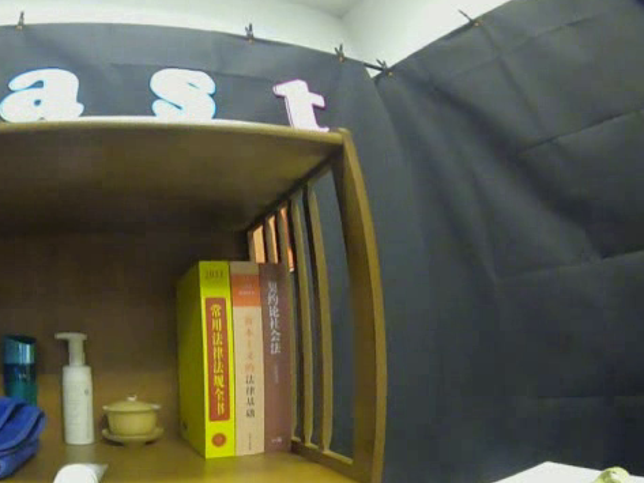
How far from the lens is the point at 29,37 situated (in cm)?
134.4

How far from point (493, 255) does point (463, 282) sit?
0.164 meters

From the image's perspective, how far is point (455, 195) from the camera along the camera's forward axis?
1705mm

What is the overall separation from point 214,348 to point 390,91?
1.906 m

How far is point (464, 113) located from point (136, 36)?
4.416ft

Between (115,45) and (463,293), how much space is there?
5.408 feet

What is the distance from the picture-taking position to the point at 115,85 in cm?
139.8

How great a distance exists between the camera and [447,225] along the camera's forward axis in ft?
5.580

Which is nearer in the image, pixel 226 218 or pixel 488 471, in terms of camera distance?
pixel 226 218

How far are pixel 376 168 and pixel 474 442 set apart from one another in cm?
117.3

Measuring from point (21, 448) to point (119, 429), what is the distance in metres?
0.194

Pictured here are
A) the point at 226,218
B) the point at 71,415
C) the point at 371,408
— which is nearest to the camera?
the point at 371,408

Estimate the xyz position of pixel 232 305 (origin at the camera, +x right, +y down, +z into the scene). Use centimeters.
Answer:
(-12.0, 9.8, 58.6)

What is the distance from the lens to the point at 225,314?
0.576m

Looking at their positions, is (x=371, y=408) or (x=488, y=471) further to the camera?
(x=488, y=471)

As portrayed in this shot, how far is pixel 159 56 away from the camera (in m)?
1.551

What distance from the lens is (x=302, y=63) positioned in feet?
6.220

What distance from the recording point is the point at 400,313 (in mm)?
1459

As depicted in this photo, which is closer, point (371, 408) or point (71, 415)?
point (371, 408)

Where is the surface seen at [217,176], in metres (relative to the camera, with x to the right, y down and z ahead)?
(-0.130, -0.099, 0.570)

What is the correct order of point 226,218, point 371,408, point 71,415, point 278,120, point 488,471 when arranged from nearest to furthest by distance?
point 371,408 → point 71,415 → point 226,218 → point 488,471 → point 278,120

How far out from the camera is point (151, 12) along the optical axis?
1.760m

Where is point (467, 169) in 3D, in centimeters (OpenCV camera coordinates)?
(60.6, -34.7, 171.9)
